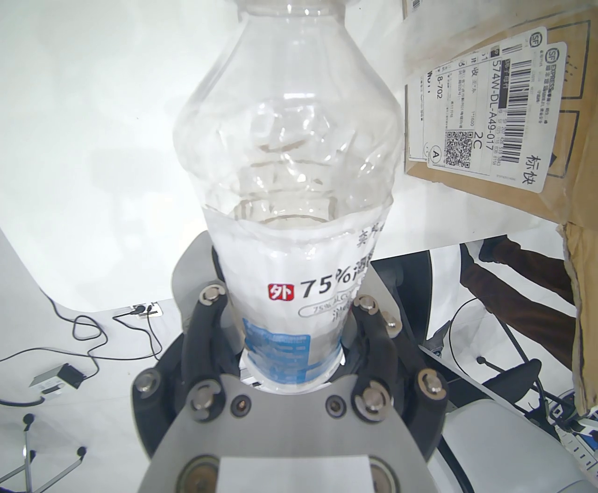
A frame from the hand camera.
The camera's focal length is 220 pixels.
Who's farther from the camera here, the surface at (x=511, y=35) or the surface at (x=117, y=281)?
The more distant is the surface at (x=117, y=281).

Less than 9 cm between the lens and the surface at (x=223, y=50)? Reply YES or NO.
NO.

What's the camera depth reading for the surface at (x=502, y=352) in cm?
It's about 166.8 cm away.

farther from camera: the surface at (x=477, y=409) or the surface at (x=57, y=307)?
The surface at (x=57, y=307) sits farther back.

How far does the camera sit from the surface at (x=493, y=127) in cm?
I'd estimate 13.9 cm.

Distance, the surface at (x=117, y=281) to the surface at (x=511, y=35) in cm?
About 39.5 cm.

